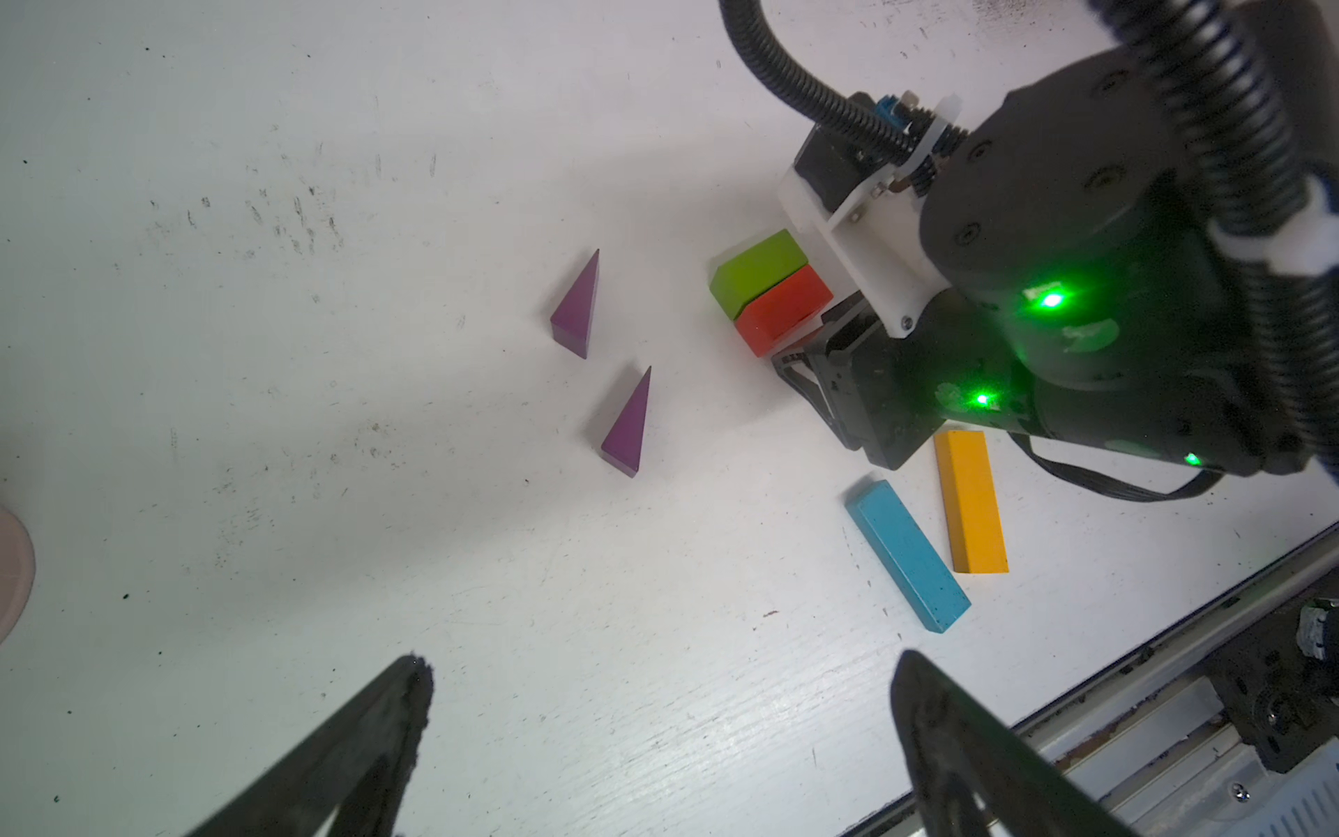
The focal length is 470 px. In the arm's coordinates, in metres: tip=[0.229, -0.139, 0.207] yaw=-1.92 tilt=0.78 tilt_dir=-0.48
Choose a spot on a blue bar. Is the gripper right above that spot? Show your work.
Blue bar: at (908, 556)
Spot straight below the gripper: (620, 606)
Gap right in the picture ≈ 0.184 m
Gap up in the picture ≈ 0.028 m
Picture right, in the arm's axes = (cos(yaw), sin(yaw)) = (cos(-1.92), sin(-1.92)) = (-0.342, -0.940)
Picture up, in the arm's axes = (-sin(yaw), cos(yaw)) = (0.940, -0.342)
Move = gap right × picture right + gap up × picture up = 0.184 × (-0.342, -0.940) + 0.028 × (0.940, -0.342) = (-0.037, -0.183) m
Goal = tip + move = (0.229, -0.139) + (-0.037, -0.183) = (0.192, -0.322) m
Distance to move = √((-0.037)² + (-0.183)²) = 0.187 m
Lined up (within 0.02 m)? 0.187 ≥ 0.02, so no
